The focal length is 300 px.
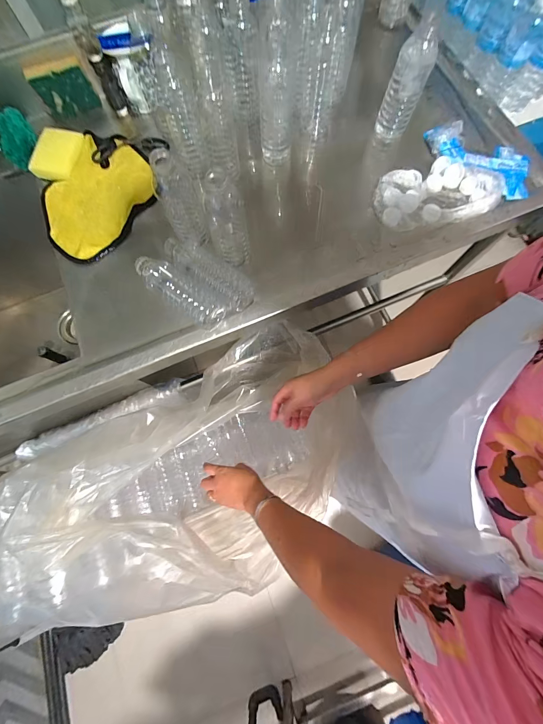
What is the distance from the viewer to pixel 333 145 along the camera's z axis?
0.60m

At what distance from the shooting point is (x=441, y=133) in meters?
0.57

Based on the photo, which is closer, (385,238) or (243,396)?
(385,238)

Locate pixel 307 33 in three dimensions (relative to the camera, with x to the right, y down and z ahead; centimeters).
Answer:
(5.7, -52.3, 48.0)

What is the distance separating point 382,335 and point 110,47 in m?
0.64

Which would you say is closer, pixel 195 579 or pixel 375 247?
pixel 195 579

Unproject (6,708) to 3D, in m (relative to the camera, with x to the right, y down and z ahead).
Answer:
(-0.998, 1.307, 1.138)

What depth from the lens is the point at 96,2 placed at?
62.0cm

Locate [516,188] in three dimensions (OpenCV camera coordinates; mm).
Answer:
(446, -317, 550)

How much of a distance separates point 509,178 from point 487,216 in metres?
0.11

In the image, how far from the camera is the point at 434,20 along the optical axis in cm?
43.4

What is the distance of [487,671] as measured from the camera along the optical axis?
15.8cm

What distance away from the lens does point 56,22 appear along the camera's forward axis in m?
0.60

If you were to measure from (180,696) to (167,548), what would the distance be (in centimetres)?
124.1

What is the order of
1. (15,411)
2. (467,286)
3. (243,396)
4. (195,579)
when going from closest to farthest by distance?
(467,286) → (195,579) → (15,411) → (243,396)

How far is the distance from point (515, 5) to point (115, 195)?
0.80m

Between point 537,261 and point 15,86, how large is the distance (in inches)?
35.24

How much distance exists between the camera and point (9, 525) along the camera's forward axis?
37.2 cm

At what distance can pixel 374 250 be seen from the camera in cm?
53.1

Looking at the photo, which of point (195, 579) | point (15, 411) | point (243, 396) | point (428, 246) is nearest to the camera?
point (195, 579)

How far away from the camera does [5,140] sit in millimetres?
572

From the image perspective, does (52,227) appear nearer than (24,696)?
Yes

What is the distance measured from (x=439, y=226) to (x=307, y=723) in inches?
60.05
